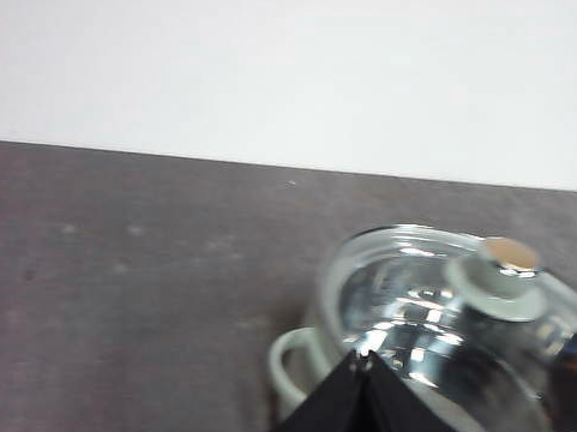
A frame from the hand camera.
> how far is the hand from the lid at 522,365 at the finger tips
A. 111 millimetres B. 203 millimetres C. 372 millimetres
C. 372 millimetres
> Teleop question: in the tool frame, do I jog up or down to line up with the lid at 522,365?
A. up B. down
B. down
